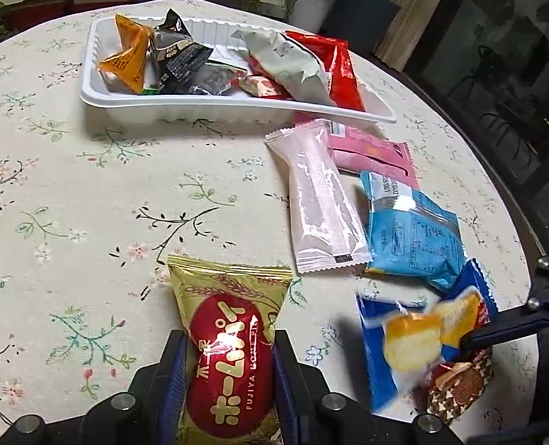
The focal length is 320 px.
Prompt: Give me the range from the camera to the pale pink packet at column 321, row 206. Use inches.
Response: It's about 7.5 inches away.

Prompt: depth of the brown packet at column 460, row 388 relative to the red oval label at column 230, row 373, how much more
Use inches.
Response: About 2.1 inches.

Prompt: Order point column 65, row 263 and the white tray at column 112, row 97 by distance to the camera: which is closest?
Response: Point column 65, row 263 is nearer.

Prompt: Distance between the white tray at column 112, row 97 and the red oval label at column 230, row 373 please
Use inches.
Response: About 6.7 inches.

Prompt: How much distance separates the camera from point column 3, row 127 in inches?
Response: Close to 6.5 inches.

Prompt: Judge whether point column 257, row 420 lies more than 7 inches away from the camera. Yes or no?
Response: no

